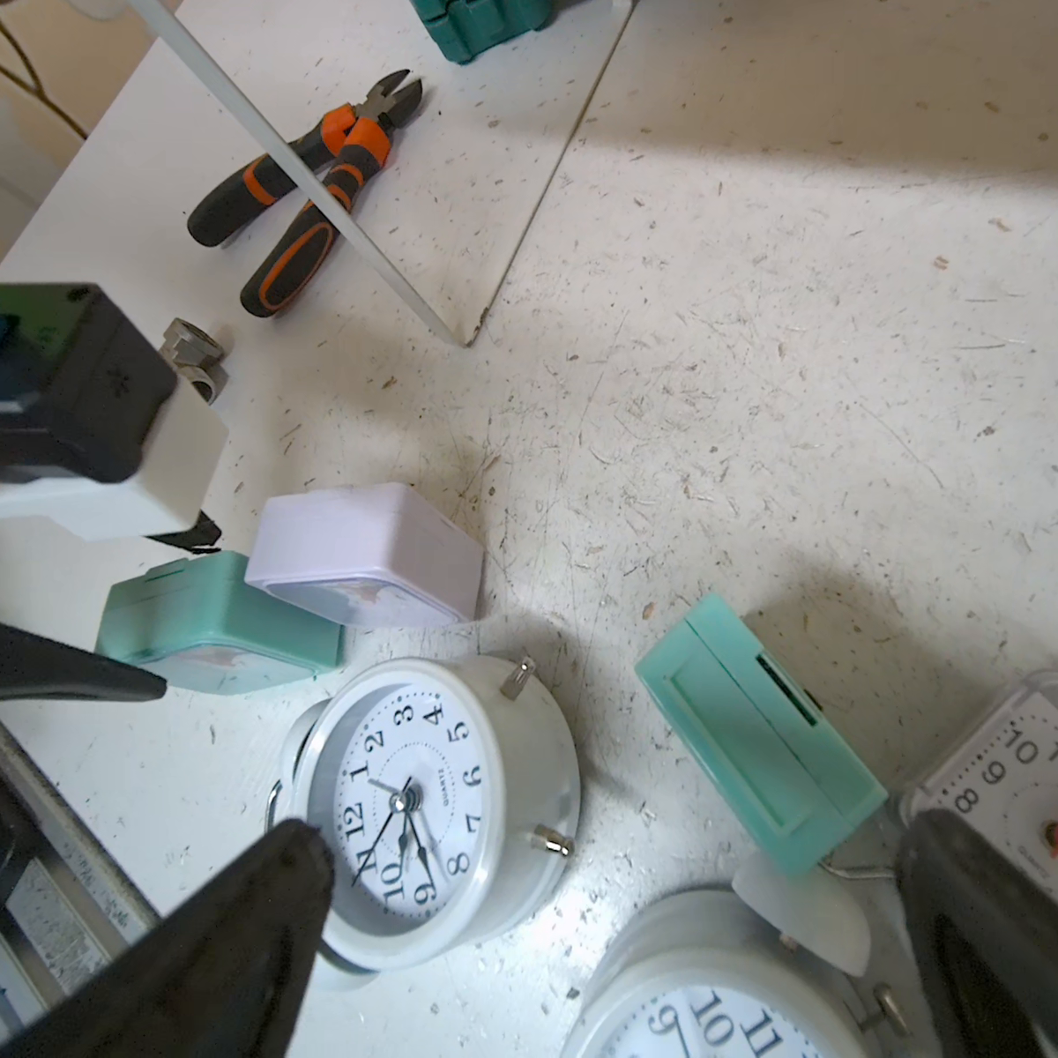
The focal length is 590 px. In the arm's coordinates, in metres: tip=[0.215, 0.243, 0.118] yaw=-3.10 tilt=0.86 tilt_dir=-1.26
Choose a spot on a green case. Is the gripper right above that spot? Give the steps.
Green case: at (192, 626)
Going straight down, the gripper lands at: (707, 805)
Offset right in the image ≈ -0.165 m
Offset up in the image ≈ 0.051 m
Image right, in the arm's axes = (cos(yaw), sin(yaw)) = (cos(-3.10), sin(-3.10)) = (-0.999, -0.042)
Image up, in the arm's axes = (-sin(yaw), cos(yaw)) = (0.042, -0.999)
Move = offset right × image right + offset up × image up = -0.165 × (-0.999, -0.042) + 0.051 × (0.042, -0.999) = (0.167, -0.044) m
New position = tip + move = (0.215, 0.243) + (0.167, -0.044) = (0.382, 0.199) m
Distance to move = √(0.167² + (-0.044)²) = 0.173 m
Lined up (within 0.02 m)? 0.173 ≥ 0.02, so no
